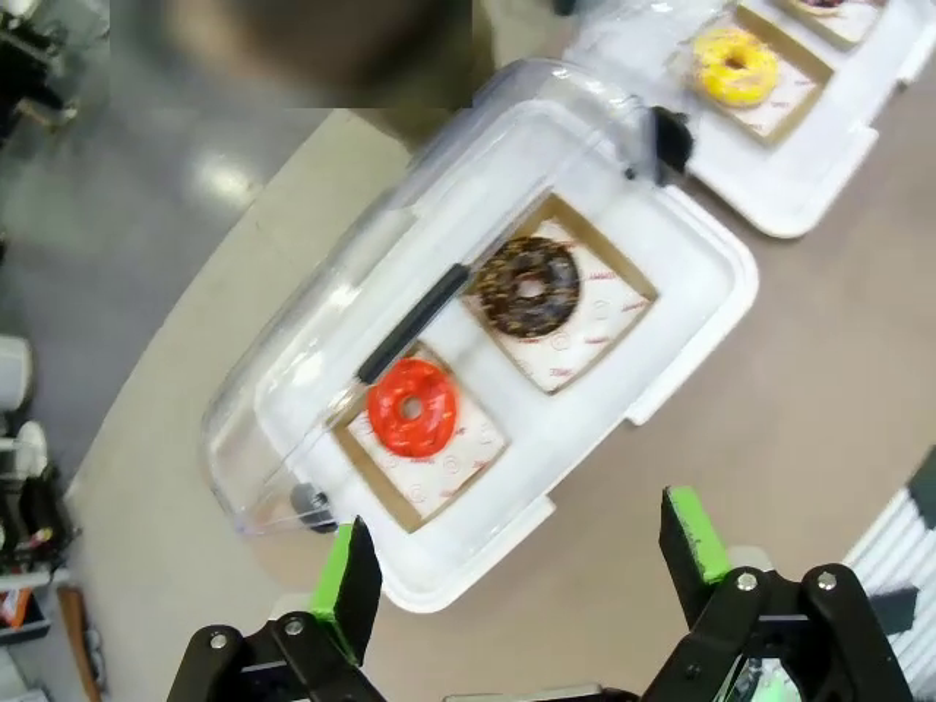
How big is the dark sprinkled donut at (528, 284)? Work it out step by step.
Actual size ≈ 9.3 cm
Edge pixels: (493, 325), (567, 251)
Apparent size = √((567 - 493)² + (325 - 251)²) = 105 px
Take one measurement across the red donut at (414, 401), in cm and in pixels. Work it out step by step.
Actual size ≈ 8.5 cm
Edge pixels: (383, 442), (447, 378)
Apparent size = √((447 - 383)² + (442 - 378)²) = 91 px
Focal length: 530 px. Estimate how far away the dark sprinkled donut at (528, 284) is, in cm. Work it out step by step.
Depth = focal length × actual size / apparent size = 530 × 9.3 / 105 = 46.9 cm
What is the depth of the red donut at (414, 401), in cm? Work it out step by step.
Depth = focal length × actual size / apparent size = 530 × 8.5 / 91 = 49.5 cm
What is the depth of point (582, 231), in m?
0.47
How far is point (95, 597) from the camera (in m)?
1.81
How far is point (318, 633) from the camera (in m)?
0.10
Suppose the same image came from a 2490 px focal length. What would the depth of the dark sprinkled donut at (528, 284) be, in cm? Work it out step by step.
Depth = focal length × actual size / apparent size = 2490 × 9.3 / 105 = 220.5 cm
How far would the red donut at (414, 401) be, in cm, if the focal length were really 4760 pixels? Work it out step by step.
Depth = focal length × actual size / apparent size = 4760 × 8.5 / 91 = 444.6 cm
